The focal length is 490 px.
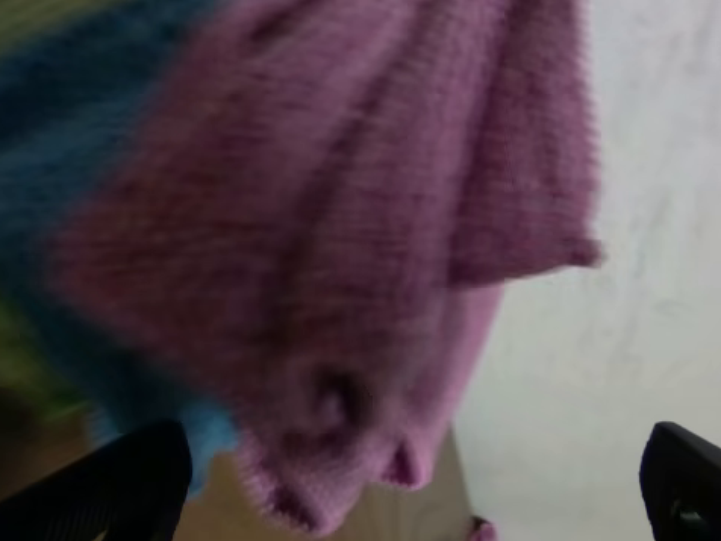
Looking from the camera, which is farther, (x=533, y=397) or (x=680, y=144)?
(x=533, y=397)

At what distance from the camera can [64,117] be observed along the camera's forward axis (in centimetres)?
8.9

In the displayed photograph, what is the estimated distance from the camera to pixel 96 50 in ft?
0.305

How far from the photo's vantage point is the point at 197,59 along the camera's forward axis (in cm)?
9.4

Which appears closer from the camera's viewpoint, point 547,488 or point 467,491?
point 547,488

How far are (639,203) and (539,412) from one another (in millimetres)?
259

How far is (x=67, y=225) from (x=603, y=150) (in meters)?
0.244

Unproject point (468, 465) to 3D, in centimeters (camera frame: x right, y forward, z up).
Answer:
(13.8, 61.4, -24.9)

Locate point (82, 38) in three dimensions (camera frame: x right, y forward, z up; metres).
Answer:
(-0.049, 0.093, 0.041)

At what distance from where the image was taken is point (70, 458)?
0.131 meters

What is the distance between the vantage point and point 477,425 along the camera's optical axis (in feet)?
1.689

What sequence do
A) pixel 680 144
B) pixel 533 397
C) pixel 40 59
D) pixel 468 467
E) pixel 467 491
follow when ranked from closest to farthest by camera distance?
pixel 40 59 → pixel 680 144 → pixel 533 397 → pixel 468 467 → pixel 467 491

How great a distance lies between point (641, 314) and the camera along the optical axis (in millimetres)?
318

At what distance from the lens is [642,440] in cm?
42.4

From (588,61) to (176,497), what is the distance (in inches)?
9.15

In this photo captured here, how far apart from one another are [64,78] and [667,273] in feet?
1.026

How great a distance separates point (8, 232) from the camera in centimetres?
8.5

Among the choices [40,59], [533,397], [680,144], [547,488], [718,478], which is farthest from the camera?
[547,488]

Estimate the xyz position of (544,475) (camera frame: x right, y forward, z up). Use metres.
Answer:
(0.212, 0.546, -0.236)

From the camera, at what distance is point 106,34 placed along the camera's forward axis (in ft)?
0.309

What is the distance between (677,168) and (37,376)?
0.275 meters

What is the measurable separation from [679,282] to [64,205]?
0.320 metres

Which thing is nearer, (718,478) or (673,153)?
(718,478)
